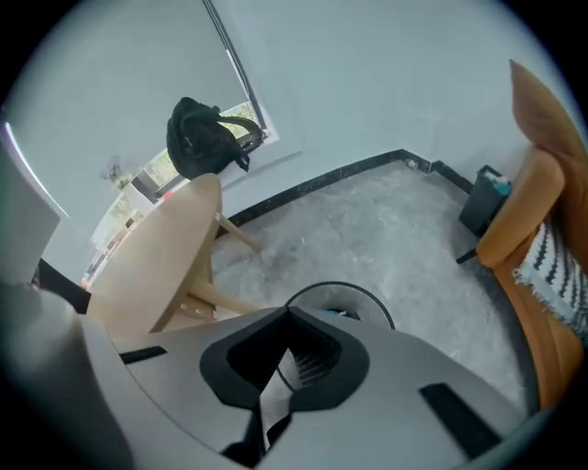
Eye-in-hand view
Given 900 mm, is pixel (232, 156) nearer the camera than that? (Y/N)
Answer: Y
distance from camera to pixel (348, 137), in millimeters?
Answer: 684
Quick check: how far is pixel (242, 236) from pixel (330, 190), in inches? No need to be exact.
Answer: 24
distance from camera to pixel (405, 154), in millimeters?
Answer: 813
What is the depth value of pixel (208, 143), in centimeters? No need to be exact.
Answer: 45
